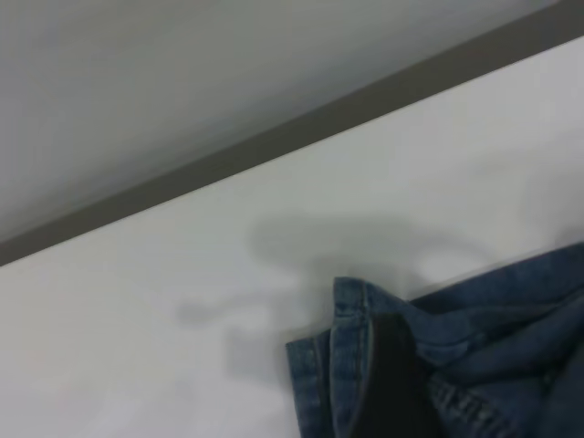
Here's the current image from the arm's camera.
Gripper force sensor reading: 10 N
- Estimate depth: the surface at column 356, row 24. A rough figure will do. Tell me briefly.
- I'd say 39cm.
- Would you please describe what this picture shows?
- Some crumpled dark blue fabric, which looks like denim, lies on a plain white surface, with a dark grey band running diagonally behind it.
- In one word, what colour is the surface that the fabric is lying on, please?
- White
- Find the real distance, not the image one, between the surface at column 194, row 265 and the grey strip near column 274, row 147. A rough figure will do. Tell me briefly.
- Close to 14cm.
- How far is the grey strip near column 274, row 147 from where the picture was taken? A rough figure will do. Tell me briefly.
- About 42cm.
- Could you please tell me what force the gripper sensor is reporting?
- 10 N
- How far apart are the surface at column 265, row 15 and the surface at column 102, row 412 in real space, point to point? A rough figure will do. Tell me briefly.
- The distance is about 27cm.
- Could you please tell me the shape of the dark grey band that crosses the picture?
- Long, straight and narrow
